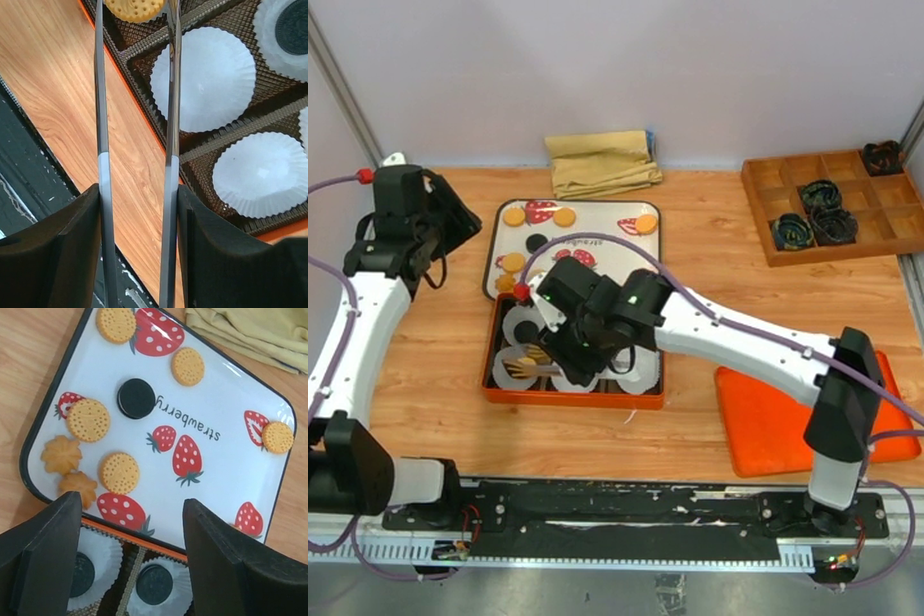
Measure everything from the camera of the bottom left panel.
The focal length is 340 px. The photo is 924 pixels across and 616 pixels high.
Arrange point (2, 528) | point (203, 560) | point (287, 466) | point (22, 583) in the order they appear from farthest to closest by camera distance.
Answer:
point (287, 466), point (2, 528), point (203, 560), point (22, 583)

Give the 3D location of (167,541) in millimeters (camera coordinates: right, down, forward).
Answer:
(16, 98, 422)

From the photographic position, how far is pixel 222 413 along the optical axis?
471 millimetres

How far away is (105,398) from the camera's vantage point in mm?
385

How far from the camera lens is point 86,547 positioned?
1.196 feet

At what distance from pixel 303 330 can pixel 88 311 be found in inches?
12.98

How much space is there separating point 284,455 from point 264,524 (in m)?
0.107

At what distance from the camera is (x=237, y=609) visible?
0.235ft

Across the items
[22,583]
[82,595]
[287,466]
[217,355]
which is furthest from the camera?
[287,466]

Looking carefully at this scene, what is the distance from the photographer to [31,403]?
0.347 m

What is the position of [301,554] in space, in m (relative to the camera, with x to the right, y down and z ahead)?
(0.233, 0.148, 0.554)

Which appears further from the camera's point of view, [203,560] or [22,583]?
[203,560]

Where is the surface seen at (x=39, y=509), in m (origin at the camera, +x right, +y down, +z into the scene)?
(-0.121, 0.051, 0.348)

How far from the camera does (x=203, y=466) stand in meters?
0.455

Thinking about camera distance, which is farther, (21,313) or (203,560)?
(21,313)

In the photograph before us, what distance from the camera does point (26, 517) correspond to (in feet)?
1.121

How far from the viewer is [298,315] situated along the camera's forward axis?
49.3 cm

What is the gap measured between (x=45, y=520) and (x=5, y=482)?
25.4 cm

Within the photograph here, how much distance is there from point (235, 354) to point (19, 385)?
30.5 centimetres

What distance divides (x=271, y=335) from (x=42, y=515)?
18.08 inches

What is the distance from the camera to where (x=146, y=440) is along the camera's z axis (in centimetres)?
41.2

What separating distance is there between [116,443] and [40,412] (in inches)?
3.74

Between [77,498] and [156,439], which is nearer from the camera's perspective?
[77,498]
